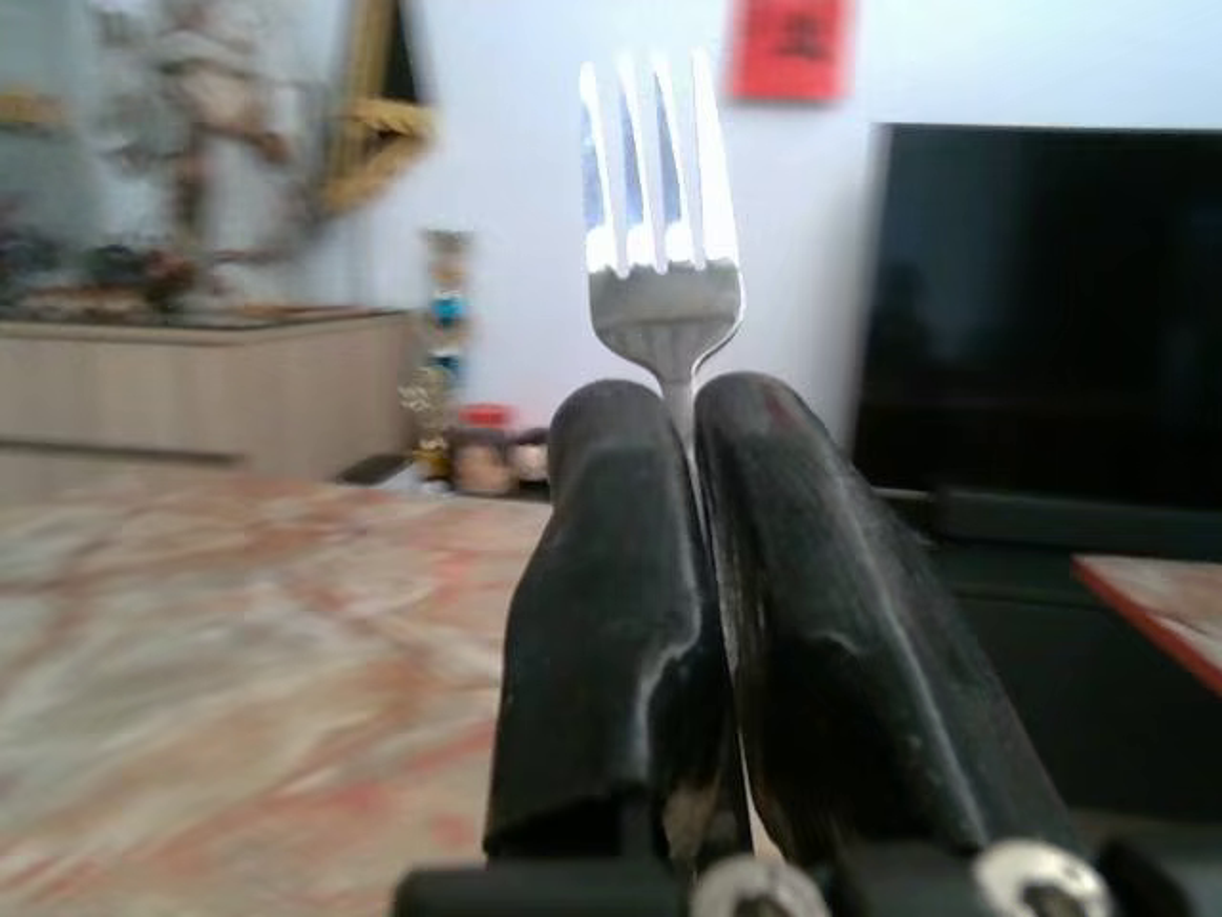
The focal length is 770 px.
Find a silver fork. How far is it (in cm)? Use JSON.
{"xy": [669, 316], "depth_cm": 11.0}
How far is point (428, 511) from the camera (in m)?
0.85
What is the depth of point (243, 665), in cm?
49.6
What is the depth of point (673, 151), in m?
0.12
